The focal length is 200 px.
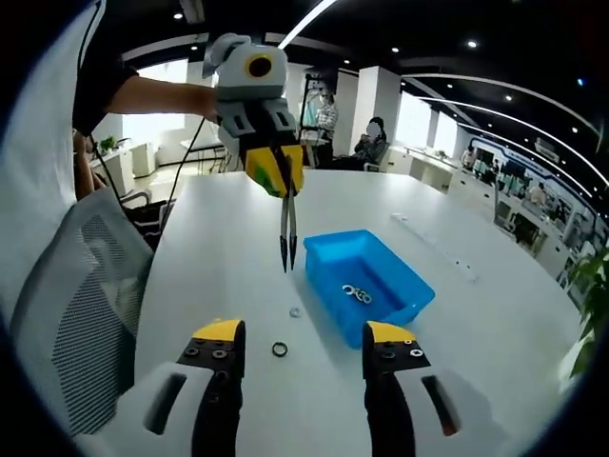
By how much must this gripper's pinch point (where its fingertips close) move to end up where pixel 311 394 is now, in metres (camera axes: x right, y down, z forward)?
(0.002, 0.095, 0.023)

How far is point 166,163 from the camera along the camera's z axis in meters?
3.418

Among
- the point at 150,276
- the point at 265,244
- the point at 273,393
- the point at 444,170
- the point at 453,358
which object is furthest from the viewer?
the point at 444,170

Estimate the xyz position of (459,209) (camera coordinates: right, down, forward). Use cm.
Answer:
(68.4, -10.3, 69.9)

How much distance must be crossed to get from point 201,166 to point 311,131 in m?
2.536

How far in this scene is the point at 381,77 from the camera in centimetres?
297.9

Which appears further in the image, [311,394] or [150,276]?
[150,276]

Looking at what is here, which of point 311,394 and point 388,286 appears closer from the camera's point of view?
point 311,394

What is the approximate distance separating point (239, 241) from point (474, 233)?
71.5cm

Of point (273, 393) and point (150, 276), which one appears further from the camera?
point (150, 276)

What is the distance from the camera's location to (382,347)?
7.8 cm

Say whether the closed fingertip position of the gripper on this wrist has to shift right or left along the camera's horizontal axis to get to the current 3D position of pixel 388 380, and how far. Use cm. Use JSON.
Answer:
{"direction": "right", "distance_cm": 2.7}

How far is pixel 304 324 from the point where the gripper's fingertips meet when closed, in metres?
0.110

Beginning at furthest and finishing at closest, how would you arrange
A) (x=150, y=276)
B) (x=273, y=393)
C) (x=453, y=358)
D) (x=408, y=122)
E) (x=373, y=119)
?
(x=408, y=122), (x=373, y=119), (x=150, y=276), (x=453, y=358), (x=273, y=393)

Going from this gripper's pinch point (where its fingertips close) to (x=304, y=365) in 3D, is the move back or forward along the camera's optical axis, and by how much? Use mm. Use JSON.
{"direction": "forward", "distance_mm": 52}

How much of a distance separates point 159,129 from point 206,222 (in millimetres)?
4398

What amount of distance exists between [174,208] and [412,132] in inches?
212.42

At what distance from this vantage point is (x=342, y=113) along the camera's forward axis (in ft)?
12.525

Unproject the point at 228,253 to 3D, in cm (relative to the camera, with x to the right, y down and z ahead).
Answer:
(-12.9, 3.5, 32.2)

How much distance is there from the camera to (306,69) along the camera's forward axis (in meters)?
1.548

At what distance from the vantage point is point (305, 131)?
6.647 ft

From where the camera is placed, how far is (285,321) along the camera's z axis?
0.740 feet

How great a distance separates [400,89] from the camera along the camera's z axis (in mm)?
3518

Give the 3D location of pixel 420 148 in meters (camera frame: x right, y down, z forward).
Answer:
(3.028, -2.243, 4.342)

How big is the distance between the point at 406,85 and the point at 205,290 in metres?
5.678

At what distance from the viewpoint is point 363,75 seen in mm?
3274

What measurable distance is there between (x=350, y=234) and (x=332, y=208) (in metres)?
0.216
